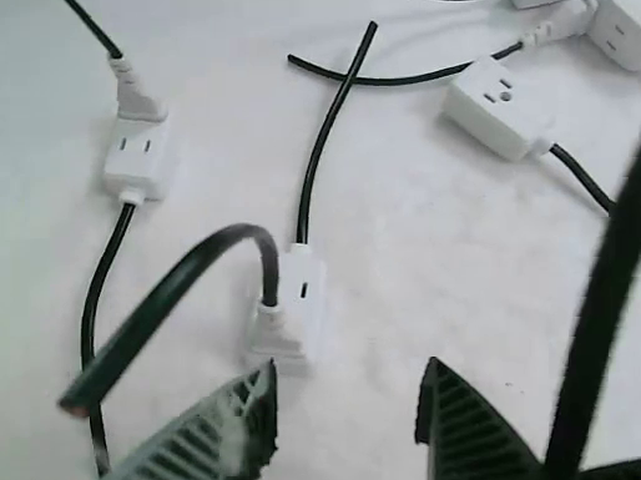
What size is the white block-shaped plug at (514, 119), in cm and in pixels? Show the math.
Real size ≈ 5.6 cm
Endpoints: (458, 77), (550, 146)
Size in the image = √((550 − 458)² + (146 − 77)²) = 115 px
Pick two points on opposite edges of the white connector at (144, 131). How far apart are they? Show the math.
Real size ≈ 2.8 cm
Endpoints: (114, 130), (171, 133)
Size in the image = √((171 − 114)² + (133 − 130)²) = 57 px
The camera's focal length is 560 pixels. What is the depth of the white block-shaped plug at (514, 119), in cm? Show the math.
Depth = focal length × real size / size in the image = 560 × 5.6 / 115 = 27.3 cm
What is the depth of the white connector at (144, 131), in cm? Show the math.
Depth = focal length × real size / size in the image = 560 × 2.8 / 57 = 27.5 cm
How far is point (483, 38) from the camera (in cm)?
31.5
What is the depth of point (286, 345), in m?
0.222
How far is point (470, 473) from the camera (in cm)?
9.2
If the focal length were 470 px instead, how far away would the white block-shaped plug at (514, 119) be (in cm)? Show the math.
Depth = focal length × real size / size in the image = 470 × 5.6 / 115 = 22.9 cm
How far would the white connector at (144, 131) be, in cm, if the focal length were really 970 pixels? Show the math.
Depth = focal length × real size / size in the image = 970 × 2.8 / 57 = 47.6 cm
